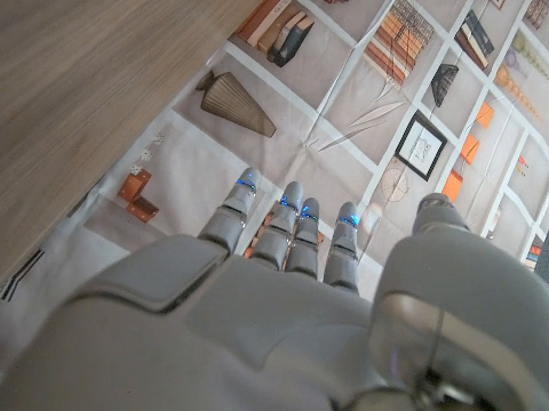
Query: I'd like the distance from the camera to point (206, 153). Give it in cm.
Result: Point (206, 153) sits about 42.1 centimetres away.
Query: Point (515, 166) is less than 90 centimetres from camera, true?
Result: yep
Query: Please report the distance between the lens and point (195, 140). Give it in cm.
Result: I'd estimate 41.9 centimetres.
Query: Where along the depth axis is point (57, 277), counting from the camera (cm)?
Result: Looks like 37.7 centimetres.
